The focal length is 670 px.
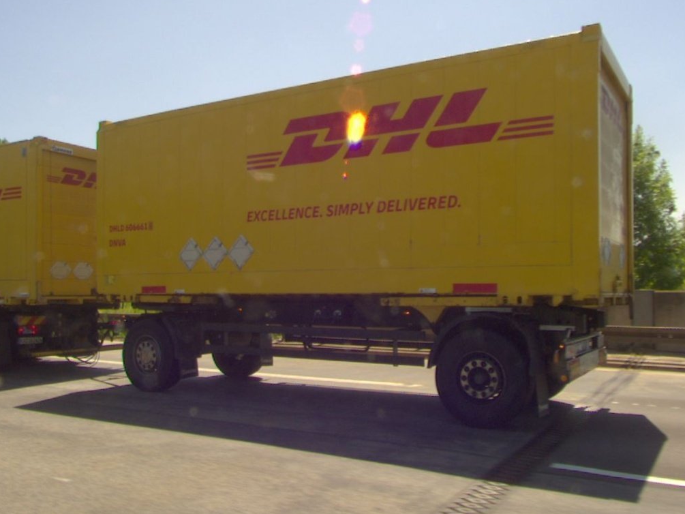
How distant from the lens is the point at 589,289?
6737mm

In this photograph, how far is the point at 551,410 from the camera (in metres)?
8.49

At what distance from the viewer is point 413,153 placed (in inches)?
305

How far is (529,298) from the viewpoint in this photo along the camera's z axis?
7.07m

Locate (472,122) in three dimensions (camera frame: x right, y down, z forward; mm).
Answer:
(1416, -1410, 7412)

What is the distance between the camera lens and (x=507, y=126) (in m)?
7.22

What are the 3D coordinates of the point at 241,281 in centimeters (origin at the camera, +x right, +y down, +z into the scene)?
(-136, 31, 895)

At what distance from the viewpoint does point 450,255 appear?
7479 millimetres

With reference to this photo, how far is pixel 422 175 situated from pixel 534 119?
1.33 meters

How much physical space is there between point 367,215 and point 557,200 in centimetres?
219

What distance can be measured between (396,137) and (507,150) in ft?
4.35

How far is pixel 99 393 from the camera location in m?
9.38

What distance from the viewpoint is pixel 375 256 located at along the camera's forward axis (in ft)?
26.1

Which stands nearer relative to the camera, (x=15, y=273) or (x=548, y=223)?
(x=548, y=223)

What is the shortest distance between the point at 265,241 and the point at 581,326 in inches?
157

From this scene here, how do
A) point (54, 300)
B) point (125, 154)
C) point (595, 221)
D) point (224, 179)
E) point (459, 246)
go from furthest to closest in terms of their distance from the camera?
point (54, 300), point (125, 154), point (224, 179), point (459, 246), point (595, 221)

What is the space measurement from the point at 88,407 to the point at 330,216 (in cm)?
384

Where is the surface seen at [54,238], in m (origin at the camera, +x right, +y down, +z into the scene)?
(-4.93, -0.31, 11.33)

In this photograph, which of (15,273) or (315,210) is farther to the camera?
(15,273)

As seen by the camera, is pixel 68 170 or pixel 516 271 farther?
pixel 68 170

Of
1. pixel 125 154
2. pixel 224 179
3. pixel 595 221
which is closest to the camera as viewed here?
pixel 595 221

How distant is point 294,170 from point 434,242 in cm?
213

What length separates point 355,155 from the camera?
26.7ft
